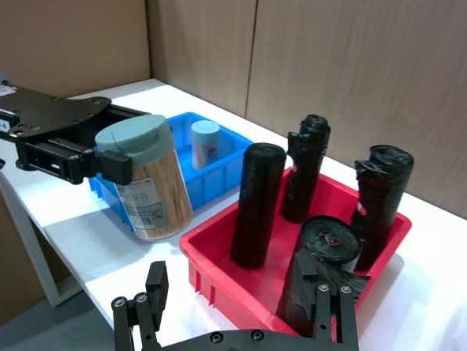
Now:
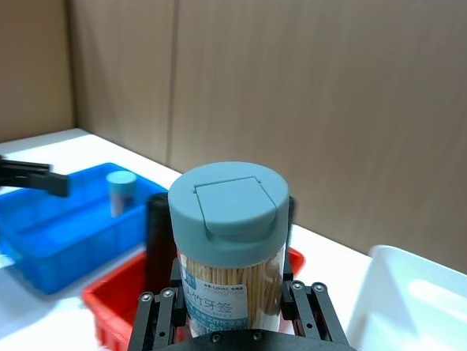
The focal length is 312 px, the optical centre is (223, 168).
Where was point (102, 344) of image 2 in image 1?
[197, 290]
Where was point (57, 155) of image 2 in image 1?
[138, 106]
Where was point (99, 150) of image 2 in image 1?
[176, 100]
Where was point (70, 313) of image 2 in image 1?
[165, 257]
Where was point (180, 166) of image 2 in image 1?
[258, 118]
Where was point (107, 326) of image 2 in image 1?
[207, 276]
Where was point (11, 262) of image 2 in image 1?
[107, 205]
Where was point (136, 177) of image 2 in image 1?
[220, 127]
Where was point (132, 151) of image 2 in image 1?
[208, 102]
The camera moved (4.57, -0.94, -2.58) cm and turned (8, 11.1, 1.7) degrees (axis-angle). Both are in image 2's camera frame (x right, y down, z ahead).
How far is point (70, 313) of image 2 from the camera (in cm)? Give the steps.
Same point in image 1: (165, 257)
Lens distortion: small
With the camera's turn undone = (165, 257) rotated by (-8, -11.1, -1.7) degrees = (98, 316)
Parallax in x = 98 - 70 = 28 px
Pixels from centre = 98 - 223 = -125 px
Depth = (focal length * move right - pixels from centre * move ahead) / parallax = (312 * 4.57 - (-125) * (-2.58)) / 28 = (1425.84 - 322.5) / 28 = 1103.34 / 28 = 39.4 cm
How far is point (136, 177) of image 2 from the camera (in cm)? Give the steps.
Same point in image 1: (220, 127)
Lens distortion: small
With the camera's turn undone = (220, 127) rotated by (-8, -11.1, -1.7) degrees = (158, 172)
Parallax in x = 158 - 136 = 22 px
Pixels from centre = 158 - 223 = -65 px
Depth = (focal length * move right - pixels from centre * move ahead) / parallax = (312 * 4.57 - (-65) * (-2.58)) / 22 = (1425.84 - 167.7) / 22 = 1258.14 / 22 = 57.2 cm
